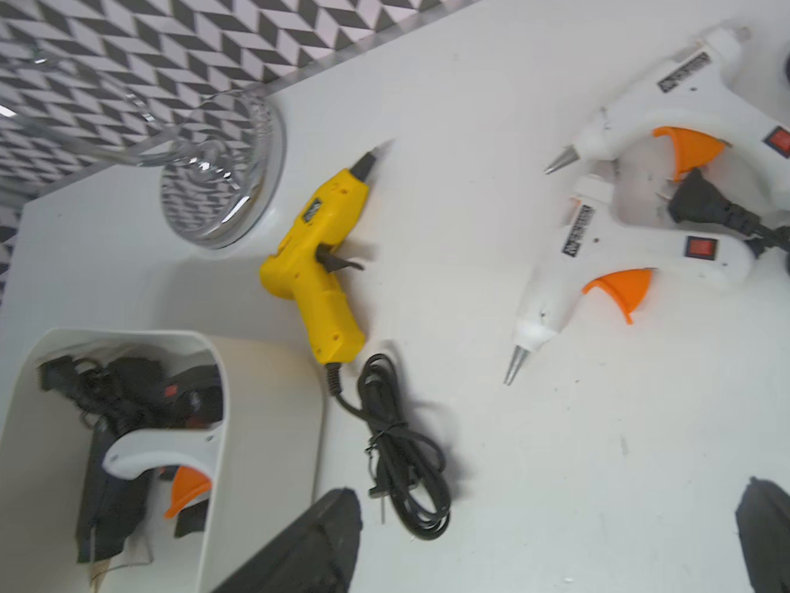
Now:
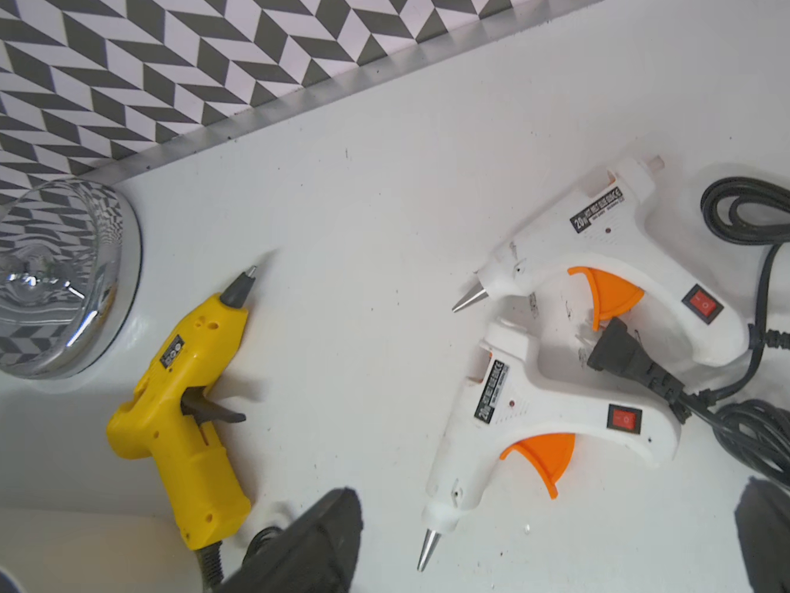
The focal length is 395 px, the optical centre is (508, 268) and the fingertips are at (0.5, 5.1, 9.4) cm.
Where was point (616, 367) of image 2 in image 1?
[695, 208]
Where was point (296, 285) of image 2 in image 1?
[409, 169]
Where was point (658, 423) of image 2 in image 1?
[734, 250]
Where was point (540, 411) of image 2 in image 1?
[621, 245]
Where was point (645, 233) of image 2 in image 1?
[729, 89]
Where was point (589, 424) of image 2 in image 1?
[667, 255]
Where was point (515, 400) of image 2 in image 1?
[600, 237]
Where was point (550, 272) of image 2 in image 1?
[637, 133]
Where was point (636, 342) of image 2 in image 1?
[714, 187]
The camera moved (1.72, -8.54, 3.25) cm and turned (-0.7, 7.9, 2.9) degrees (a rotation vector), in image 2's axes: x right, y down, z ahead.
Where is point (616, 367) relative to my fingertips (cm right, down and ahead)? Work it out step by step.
Match in image 1: (695, 208)
Lens distortion: small
Corrected for the turn = (695, 208) rotated by (0.7, -7.9, -2.9) degrees = (629, 199)
Disparity in y = 199 - 367 = -168 px
Pixels from centre = 199 - 268 = -69 px
Depth = (focal length × move down - pixels from centre × move ahead) / disparity = (395 × (-8.54) - (-69) × 3.25) / (-168) = (-3373.3 - (-224.25)) / (-168) = -3149.05 / (-168) = 18.7 cm
Right of the camera ≈ 5.1 cm
Down from the camera ≈ 4.4 cm
Offset = (right, down, depth) - fingertips = (5.1, 4.4, 18.7) - (0.5, 5.1, 9.4) = (4.6, -0.7, 9.3) cm
Would the fingertips close on that exact spot? no
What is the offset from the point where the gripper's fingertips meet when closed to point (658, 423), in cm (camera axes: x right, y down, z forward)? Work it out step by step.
Match in image 1: (734, 250)
Lens distortion: small
Corrected for the turn = (734, 250) rotated by (0.7, -7.9, -2.9) degrees = (666, 237)
Disparity in y = 237 - 423 = -186 px
Pixels from centre = 237 - 268 = -31 px
Depth = (focal length × move down - pixels from centre × move ahead) / disparity = (395 × (-8.54) - (-31) × 3.25) / (-186) = (-3373.3 - (-100.75)) / (-186) = -3272.55 / (-186) = 17.6 cm
Right of the camera ≈ 6.6 cm
Down from the camera ≈ 6.4 cm
Offset = (right, down, depth) - fingertips = (6.6, 6.4, 17.6) - (0.5, 5.1, 9.4) = (6.1, 1.3, 8.2) cm
Would the fingertips close on that exact spot? no
